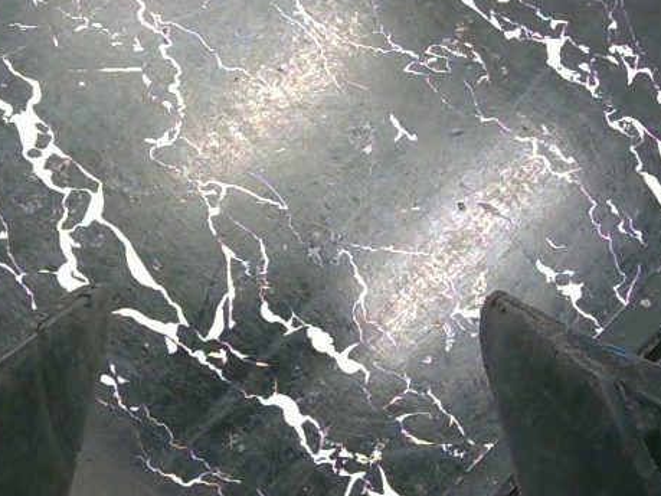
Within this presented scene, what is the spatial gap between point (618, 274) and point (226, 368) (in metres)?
0.19

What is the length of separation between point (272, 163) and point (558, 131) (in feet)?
0.43

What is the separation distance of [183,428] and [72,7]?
0.633 ft

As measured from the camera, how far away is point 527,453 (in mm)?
123

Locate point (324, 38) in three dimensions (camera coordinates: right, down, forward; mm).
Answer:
(-3, -95, 279)

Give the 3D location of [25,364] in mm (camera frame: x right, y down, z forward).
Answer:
(-51, 19, 102)

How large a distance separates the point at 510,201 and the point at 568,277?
4.4 cm

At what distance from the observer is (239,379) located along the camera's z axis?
278mm

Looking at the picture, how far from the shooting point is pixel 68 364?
0.12 meters

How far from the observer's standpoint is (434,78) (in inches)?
11.19

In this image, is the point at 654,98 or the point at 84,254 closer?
the point at 84,254

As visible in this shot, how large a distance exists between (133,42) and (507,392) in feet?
0.73

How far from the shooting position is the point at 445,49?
11.20 inches

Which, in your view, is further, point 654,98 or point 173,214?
point 654,98

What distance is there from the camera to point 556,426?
0.358 ft

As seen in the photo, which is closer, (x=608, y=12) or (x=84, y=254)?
(x=84, y=254)

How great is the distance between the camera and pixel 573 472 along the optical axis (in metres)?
0.10

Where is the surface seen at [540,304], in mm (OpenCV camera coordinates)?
(97, 26, 292)

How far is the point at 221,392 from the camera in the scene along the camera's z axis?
0.28 m

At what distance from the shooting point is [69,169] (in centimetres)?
26.8
